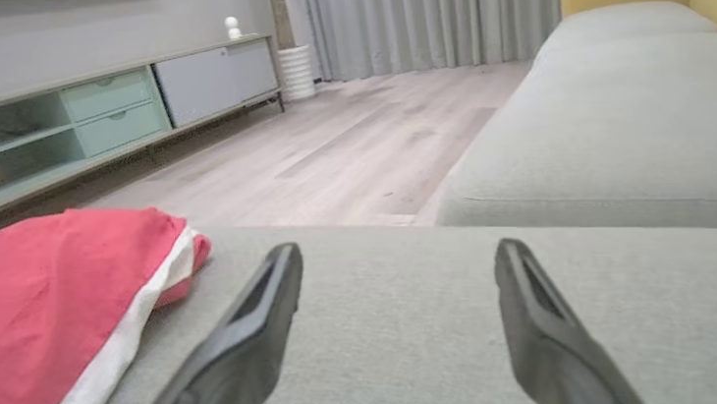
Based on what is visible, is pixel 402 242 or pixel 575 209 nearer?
pixel 402 242

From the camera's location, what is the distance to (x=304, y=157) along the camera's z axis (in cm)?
213.4

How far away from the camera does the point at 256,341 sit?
0.262ft

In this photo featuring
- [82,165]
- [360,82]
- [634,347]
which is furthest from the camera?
[360,82]

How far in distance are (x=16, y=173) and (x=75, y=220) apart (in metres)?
2.023

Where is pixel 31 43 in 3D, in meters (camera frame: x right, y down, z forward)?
(-1.412, -0.685, 2.187)

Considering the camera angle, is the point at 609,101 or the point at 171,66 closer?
the point at 609,101

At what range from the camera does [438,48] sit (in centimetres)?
364.1

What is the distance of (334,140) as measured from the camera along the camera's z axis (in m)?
2.294

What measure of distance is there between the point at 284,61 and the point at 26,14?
57.67 inches

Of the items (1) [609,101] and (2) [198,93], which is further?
(2) [198,93]

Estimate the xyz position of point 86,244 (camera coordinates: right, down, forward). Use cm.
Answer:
(-20.2, 3.2, 37.3)

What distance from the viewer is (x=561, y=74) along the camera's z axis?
0.998 m

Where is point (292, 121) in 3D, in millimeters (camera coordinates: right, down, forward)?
(-380, -466, 2862)

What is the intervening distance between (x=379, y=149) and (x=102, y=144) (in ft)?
3.843

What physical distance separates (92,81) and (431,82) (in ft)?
6.423

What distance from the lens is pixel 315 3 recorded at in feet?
12.816

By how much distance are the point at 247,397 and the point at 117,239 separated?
1.153 feet

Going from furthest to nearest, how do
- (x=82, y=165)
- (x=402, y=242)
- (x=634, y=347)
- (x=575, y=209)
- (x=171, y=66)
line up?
(x=171, y=66)
(x=82, y=165)
(x=575, y=209)
(x=402, y=242)
(x=634, y=347)

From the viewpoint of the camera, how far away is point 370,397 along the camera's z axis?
0.255m

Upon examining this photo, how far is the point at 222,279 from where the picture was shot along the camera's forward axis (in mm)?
426

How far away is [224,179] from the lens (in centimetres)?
204.9

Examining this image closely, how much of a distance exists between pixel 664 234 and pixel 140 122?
2.308 m
